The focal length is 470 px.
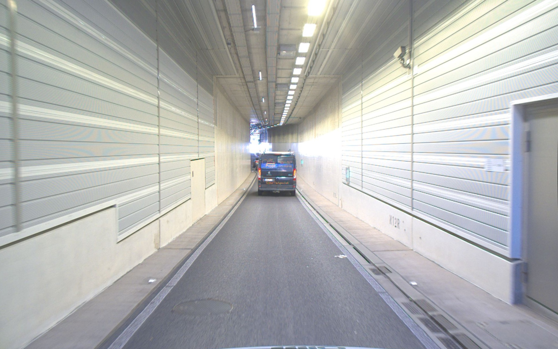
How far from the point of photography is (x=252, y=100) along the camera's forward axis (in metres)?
23.9

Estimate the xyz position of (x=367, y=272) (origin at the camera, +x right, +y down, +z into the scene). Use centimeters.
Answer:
(133, 151, 741)

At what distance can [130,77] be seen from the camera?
22.8 feet

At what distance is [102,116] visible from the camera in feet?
19.3

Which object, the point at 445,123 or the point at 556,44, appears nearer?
the point at 556,44

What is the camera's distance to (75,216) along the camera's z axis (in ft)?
16.4

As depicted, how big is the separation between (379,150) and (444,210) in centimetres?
456

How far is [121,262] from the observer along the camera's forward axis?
649 centimetres

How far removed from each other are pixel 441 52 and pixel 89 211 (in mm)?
5707

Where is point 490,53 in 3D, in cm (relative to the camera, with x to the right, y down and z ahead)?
(260, -142, 590)

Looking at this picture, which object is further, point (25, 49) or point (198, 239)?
point (198, 239)

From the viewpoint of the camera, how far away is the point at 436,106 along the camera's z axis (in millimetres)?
7795

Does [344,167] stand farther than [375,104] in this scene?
Yes

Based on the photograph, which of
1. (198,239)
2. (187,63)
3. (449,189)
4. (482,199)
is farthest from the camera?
(187,63)

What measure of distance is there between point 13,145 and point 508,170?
511cm

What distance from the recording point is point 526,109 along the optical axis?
17.6 feet

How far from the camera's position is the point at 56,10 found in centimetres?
458

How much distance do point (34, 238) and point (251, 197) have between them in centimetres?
1975

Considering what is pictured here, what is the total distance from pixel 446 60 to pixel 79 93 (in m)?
5.31

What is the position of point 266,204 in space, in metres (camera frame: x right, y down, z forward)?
(-0.76, 1.35, 20.30)

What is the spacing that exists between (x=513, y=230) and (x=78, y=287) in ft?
16.0

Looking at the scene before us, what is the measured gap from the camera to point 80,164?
514 cm

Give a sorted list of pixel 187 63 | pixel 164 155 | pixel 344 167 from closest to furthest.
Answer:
pixel 164 155 < pixel 187 63 < pixel 344 167
